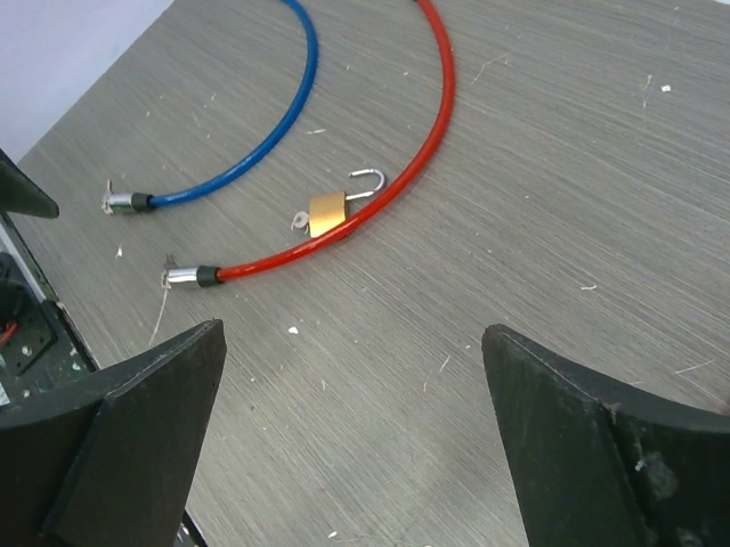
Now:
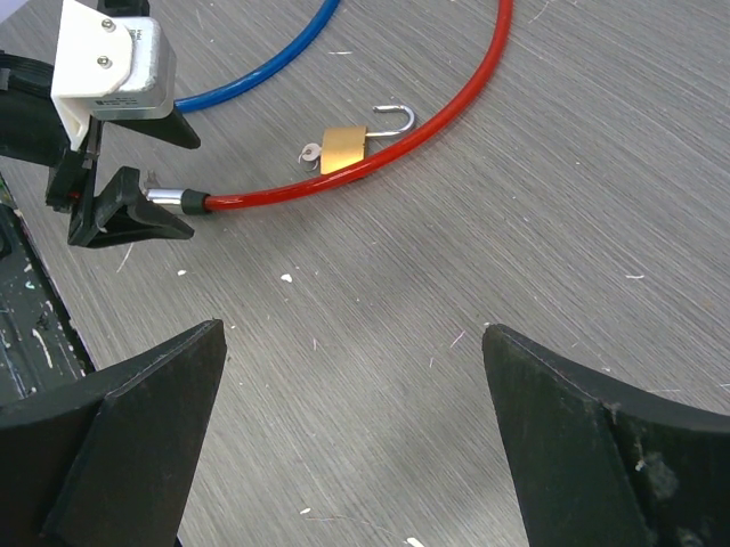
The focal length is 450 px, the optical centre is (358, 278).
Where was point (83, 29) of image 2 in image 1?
moved
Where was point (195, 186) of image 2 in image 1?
[207, 262]
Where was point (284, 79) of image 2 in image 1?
[272, 160]
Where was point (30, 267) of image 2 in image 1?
[74, 350]
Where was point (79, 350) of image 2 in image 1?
hidden
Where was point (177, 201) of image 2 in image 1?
[193, 277]
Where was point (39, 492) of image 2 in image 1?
on the gripper
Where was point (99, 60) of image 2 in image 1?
moved
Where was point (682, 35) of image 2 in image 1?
[598, 78]
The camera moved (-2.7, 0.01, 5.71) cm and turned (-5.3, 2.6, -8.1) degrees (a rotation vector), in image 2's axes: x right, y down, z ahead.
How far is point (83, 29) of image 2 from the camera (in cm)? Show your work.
In image 1: it moved, so can't triangulate
Estimated depth ≈ 20.5 cm
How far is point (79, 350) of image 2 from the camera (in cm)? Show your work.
In image 1: hidden, so can't triangulate
Estimated depth ≈ 42.1 cm
